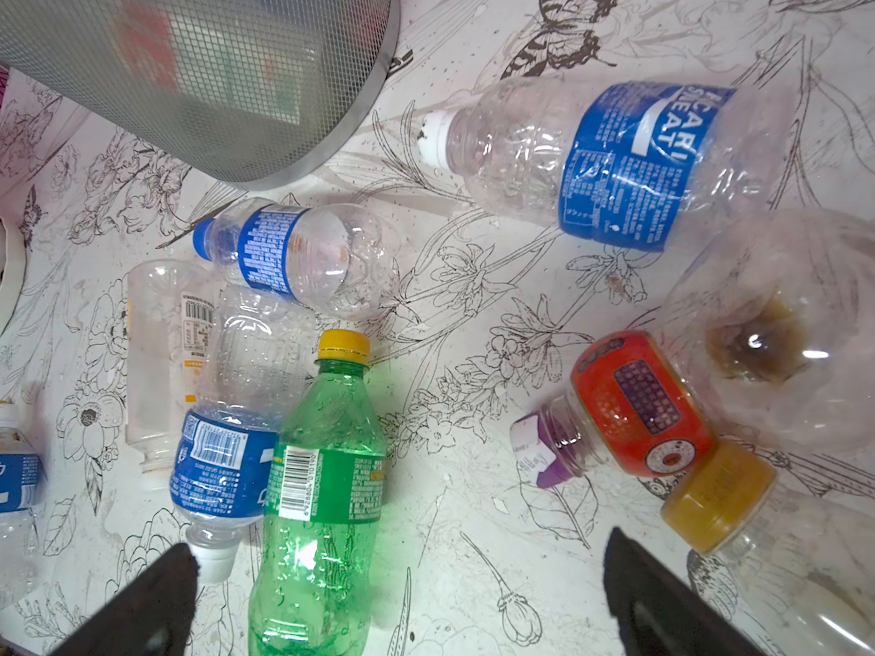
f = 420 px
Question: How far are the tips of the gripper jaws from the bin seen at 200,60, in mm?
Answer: 251 millimeters

